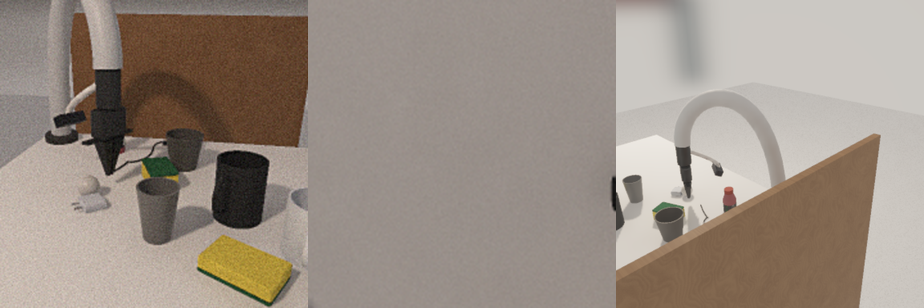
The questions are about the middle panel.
Guess how far the point at 591,258 is from the lens.
1: 13.5 cm
2: 8.5 cm
Answer:
1
Estimate the camera's range to the point at 550,75.
1: 12.0 cm
2: 26.0 cm
Answer:
1
Judge whether the point at 326,53 lies more than 5.7 cm away from the camera.
1: Yes
2: No
Answer:
1
How far is the point at 540,180 from me, looking through this camera?
1: 12.8 cm
2: 6.8 cm
3: 24.0 cm
4: 44.9 cm
Answer:
1
Give me the depth of the point at 476,205.
1: 21.9 cm
2: 36.7 cm
3: 13.0 cm
4: 61.6 cm
Answer:
3
How far is the point at 476,205 located from the point at 326,53?
1: 6.3 cm
2: 3.2 cm
Answer:
2
how far away is the point at 540,180 from the point at 550,75
In centimeters, please.
Answer:
1.7 cm
